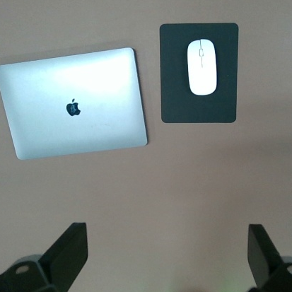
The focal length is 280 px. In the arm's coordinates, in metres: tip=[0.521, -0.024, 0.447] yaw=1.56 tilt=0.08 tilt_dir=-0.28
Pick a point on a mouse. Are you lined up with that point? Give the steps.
Mouse: pixel (201, 67)
Where the gripper would land: (184, 129)
Error right in the image ≈ 0.039 m
Error up in the image ≈ 0.132 m
Image right, in the arm's axes = (cos(yaw), sin(yaw)) = (cos(1.56), sin(1.56)) = (0.011, 1.000)
Image up, in the arm's axes = (-sin(yaw), cos(yaw)) = (-1.000, 0.011)
Move = error right × image right + error up × image up = 0.039 × (0.011, 1.000) + 0.132 × (-1.000, 0.011) = (-0.132, 0.040) m
New position = tip + move = (0.521, -0.024) + (-0.132, 0.040) = (0.389, 0.016) m
Length of the move = √((-0.132)² + 0.040²) = 0.138 m
Lined up (within 0.02 m)? 0.138 ≥ 0.02, so no
